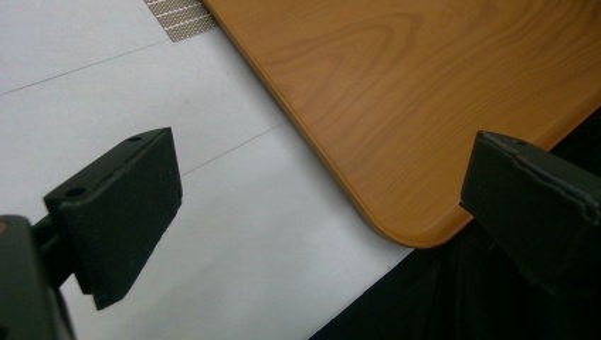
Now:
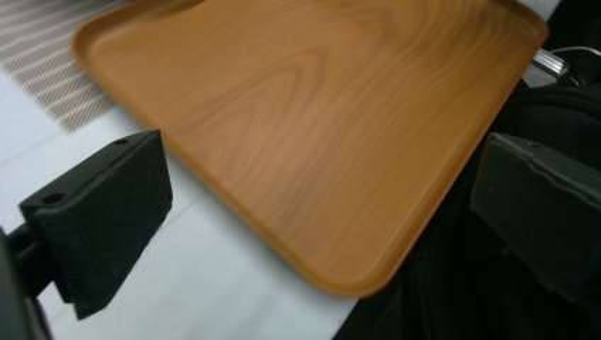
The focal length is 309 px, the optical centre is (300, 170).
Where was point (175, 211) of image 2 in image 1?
[255, 131]
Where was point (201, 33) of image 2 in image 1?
out of view
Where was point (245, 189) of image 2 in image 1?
[323, 126]
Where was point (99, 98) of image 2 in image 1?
[205, 17]
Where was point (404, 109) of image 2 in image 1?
[489, 90]
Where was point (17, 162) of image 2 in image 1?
[129, 57]
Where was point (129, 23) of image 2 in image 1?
out of view
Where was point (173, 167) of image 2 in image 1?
[260, 93]
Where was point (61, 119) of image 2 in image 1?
[170, 28]
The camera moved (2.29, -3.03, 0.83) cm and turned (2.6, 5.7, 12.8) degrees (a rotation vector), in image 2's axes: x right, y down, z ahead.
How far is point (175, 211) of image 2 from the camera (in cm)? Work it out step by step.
Same point in image 1: (255, 131)
Lens distortion: small
Without the rotation = (255, 131) rotated by (-2.6, -5.7, -12.8) degrees = (217, 159)
Shift in y = 159 − 211 = -52 px
Pixels from centre = 159 − 170 = -11 px
Depth = (focal length × move down − pixels from centre × move ahead) / shift = (309 × (-3.03) − (-11) × 0.83) / (-52) = (-936.27 − (-9.13)) / (-52) = -927.14 / (-52) = 17.8 cm
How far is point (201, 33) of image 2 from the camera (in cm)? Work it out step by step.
Same point in image 1: out of view, so can't triangulate
Depth ≈ 24.3 cm
